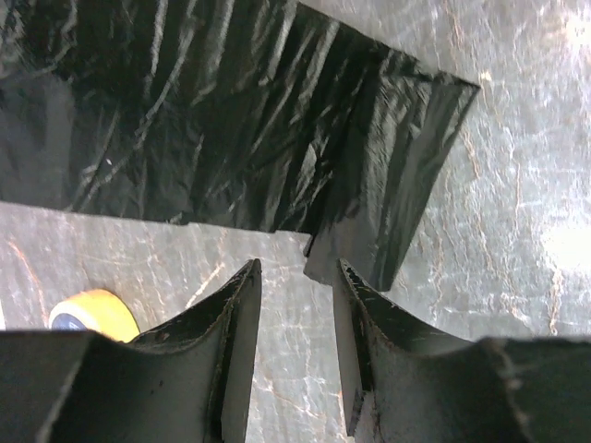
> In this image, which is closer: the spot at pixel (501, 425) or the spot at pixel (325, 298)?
The spot at pixel (501, 425).
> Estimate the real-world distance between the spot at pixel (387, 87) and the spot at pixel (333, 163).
4.8 cm.
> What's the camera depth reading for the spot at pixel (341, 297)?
11.6 cm.
